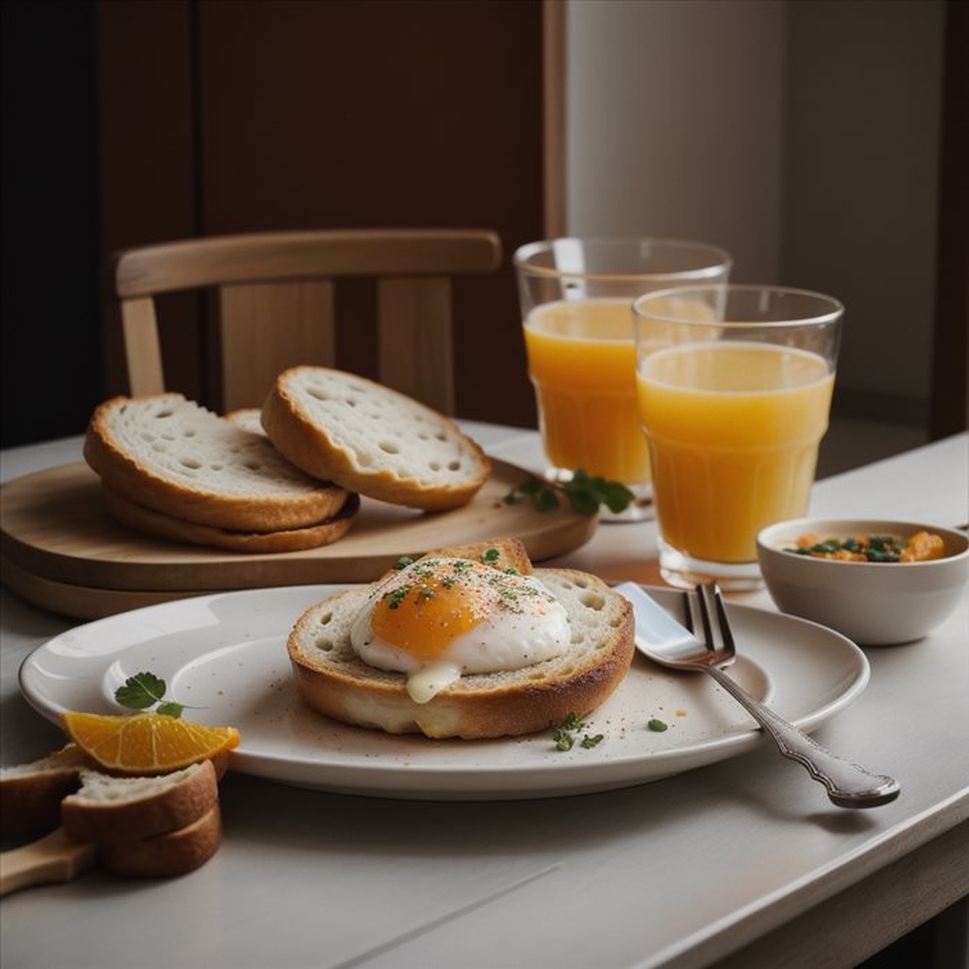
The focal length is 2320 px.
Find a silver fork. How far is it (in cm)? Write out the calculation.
Position in the image: (770, 721)
Opposite edges: (684, 597), (878, 804)
Span in the image = √((878 − 684)² + (804 − 597)²) = 284 px
Real span ≈ 8.9 cm
Distance from the camera = focal length × real span ÷ span in the image = 2320 × 8.9 ÷ 284 = 72.7 cm
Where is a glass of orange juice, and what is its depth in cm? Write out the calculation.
Position in the image: (732, 417)
Opposite edges: (710, 577), (749, 287)
Span in the image = √((749 − 710)² + (577 − 287)²) = 293 px
Real span ≈ 12.2 cm
Distance from the camera = focal length × real span ÷ span in the image = 2320 × 12.2 ÷ 293 = 96.6 cm
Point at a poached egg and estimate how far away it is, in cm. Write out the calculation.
Position in the image: (458, 625)
Opposite edges: (350, 630), (566, 616)
Span in the image = √((566 − 350)² + (630 − 616)²) = 216 px
Real span ≈ 7.0 cm
Distance from the camera = focal length × real span ÷ span in the image = 2320 × 7.0 ÷ 216 = 75.2 cm
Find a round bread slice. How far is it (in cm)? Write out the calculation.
Position in the image: (475, 691)
Opposite edges: (298, 683), (630, 658)
Span in the image = √((630 − 298)² + (683 − 658)²) = 333 px
Real span ≈ 10.7 cm
Distance from the camera = focal length × real span ÷ span in the image = 2320 × 10.7 ÷ 333 = 74.5 cm
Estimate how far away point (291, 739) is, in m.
0.737
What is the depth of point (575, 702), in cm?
74.2
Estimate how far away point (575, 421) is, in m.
1.097
